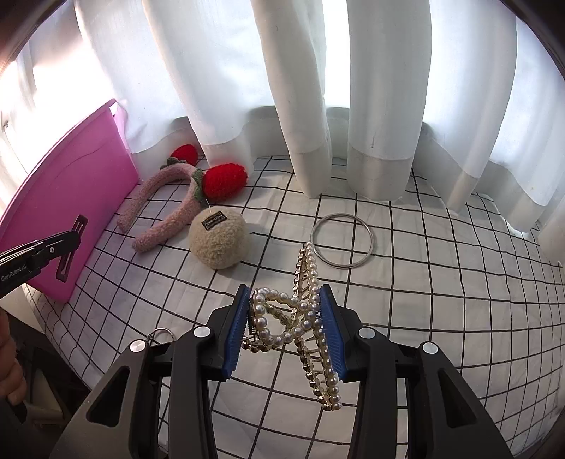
Tell me how far into the scene pixel x=338, y=155 sits, measured from the camera. Use mm.
Answer:
317
How far from the camera would you say pixel x=330, y=419 is? Use mm.
Answer:
136
I want to know how far pixel x=278, y=247 is from the camera. Use mm.
Answer:
241
Say the depth of pixel x=350, y=148. Use mm.
Answer:
232
